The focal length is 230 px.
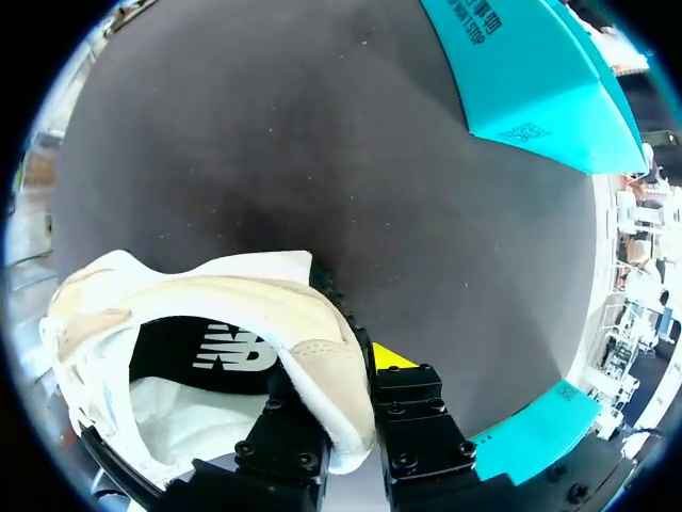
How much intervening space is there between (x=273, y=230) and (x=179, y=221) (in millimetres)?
87

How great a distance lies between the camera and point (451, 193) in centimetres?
17.1

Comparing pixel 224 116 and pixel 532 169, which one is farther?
pixel 532 169

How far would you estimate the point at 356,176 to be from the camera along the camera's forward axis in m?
0.158

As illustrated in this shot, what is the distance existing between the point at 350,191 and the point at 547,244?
24.3 centimetres

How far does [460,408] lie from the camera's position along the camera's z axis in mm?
218

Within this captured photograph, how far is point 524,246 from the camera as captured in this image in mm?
193

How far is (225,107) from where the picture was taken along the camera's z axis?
13.0 centimetres

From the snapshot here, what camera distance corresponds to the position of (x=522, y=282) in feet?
0.655

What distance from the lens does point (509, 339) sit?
0.691 feet

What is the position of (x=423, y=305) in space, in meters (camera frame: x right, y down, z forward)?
(0.057, 0.037, 0.183)

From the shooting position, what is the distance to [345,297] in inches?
6.77

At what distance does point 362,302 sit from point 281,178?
11.3 cm

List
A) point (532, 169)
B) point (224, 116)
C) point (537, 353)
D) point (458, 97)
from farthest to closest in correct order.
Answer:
1. point (537, 353)
2. point (532, 169)
3. point (458, 97)
4. point (224, 116)

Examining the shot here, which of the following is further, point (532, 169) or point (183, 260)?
point (532, 169)

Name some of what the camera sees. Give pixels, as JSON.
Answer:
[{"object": "shoe", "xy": [203, 305]}, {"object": "dark insole", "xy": [213, 346]}]

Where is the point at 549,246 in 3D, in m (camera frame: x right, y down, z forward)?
(0.239, -0.019, 0.201)

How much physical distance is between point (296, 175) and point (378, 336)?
143 millimetres
